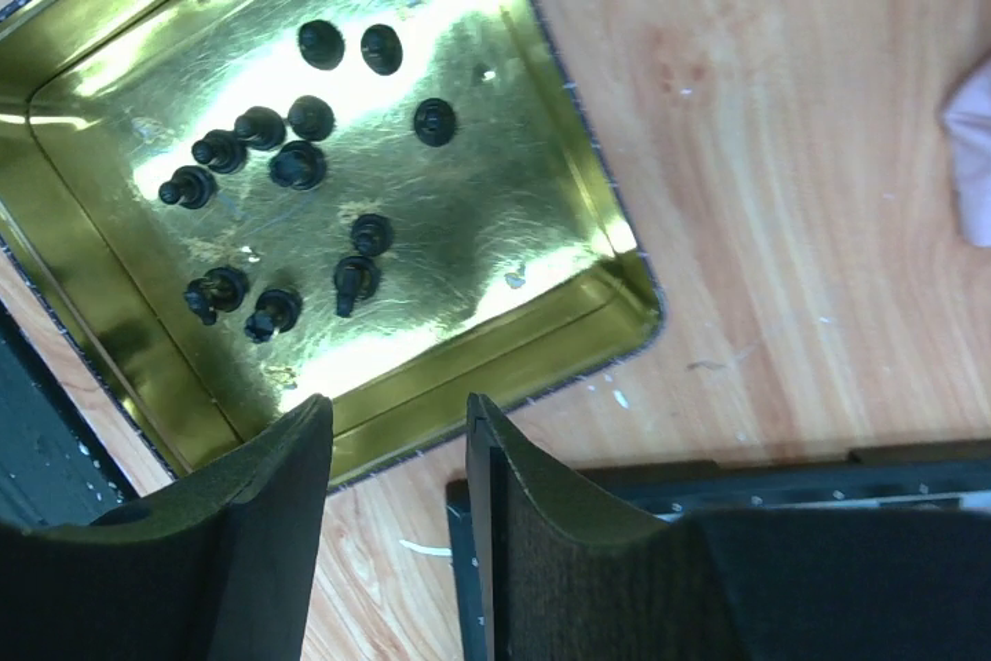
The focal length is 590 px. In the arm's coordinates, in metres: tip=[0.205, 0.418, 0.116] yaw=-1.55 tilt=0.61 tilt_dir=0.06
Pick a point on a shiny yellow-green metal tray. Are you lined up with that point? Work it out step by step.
Shiny yellow-green metal tray: at (68, 102)
Going straight down, the gripper lands at: (412, 321)
Offset right in the image ≈ -0.123 m
Offset up in the image ≈ 0.081 m
Image right, in the arm's axes = (cos(yaw), sin(yaw)) = (cos(-1.55), sin(-1.55)) = (0.021, -1.000)
Image up, in the arm's axes = (-sin(yaw), cos(yaw)) = (1.000, 0.021)
Move = offset right × image right + offset up × image up = -0.123 × (0.021, -1.000) + 0.081 × (1.000, 0.021) = (0.078, 0.125) m
Goal = tip + move = (0.205, 0.418) + (0.078, 0.125) = (0.283, 0.543) m
Distance to move = √(0.078² + 0.125²) = 0.147 m
Lined up (within 0.02 m)? 0.147 ≥ 0.02, so no
